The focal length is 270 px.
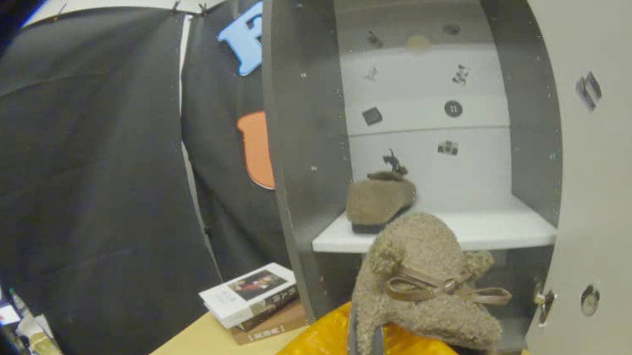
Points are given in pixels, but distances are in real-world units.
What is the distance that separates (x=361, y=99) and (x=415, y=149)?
6.74 inches

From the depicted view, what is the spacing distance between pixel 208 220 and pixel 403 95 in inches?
36.29

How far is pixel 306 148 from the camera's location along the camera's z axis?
39.8 cm

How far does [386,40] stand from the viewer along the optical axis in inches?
20.29

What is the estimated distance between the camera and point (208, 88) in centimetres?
95.7

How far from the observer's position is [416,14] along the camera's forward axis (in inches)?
18.61

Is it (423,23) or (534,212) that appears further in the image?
(423,23)

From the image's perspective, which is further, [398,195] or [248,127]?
[248,127]

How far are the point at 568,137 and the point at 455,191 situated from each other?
32.6 centimetres

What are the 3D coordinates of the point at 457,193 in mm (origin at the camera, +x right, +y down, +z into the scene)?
(297, 35, 515)

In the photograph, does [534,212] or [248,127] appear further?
[248,127]

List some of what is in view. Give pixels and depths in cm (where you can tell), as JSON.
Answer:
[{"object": "fuzzy brown shoe", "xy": [431, 279]}, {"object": "matching brown shoe", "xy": [378, 200], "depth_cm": 38.9}, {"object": "orange mat", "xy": [326, 350]}, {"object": "dark grey shoe cabinet", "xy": [305, 111], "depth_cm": 40.5}]

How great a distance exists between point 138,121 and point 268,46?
0.79 m

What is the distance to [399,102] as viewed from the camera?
0.53 meters

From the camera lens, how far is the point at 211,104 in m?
0.96

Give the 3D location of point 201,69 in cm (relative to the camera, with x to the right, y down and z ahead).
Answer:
(-48.7, -51.3, 95.8)

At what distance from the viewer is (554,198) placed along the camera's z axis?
26.8cm

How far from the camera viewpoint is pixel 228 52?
0.90 metres
